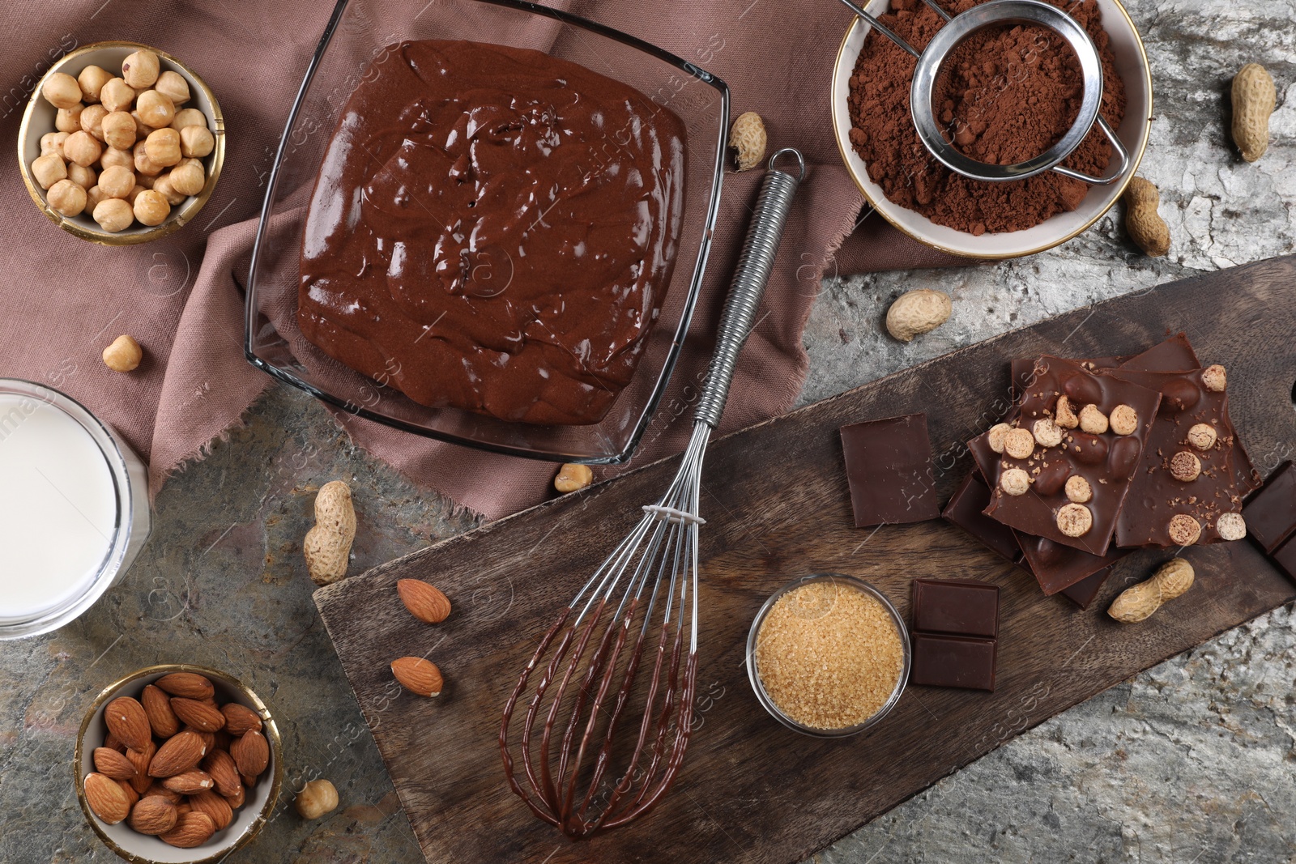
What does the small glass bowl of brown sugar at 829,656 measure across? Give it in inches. about 2.6 inches
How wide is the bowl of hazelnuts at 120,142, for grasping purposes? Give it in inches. about 3.2 inches
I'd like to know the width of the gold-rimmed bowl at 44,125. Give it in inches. about 3.2 inches
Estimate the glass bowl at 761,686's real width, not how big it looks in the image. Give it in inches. about 2.6 inches
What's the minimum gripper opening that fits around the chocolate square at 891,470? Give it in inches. about 1.4 inches
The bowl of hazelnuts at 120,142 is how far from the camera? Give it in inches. about 17.9 inches
